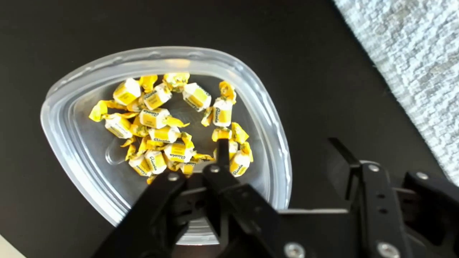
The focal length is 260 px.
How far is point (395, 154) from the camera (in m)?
0.223
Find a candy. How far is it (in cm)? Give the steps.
Location: (196, 97)
Edges: (183, 86), (208, 107)
Apparent size = √((208 - 183)² + (107 - 86)²) = 33 px
Real size ≈ 2.5 cm
Distance = focal length × real size / apparent size = 260 × 2.5 / 33 = 19.7 cm
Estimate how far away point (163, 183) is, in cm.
11.1
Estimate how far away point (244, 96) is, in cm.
16.1
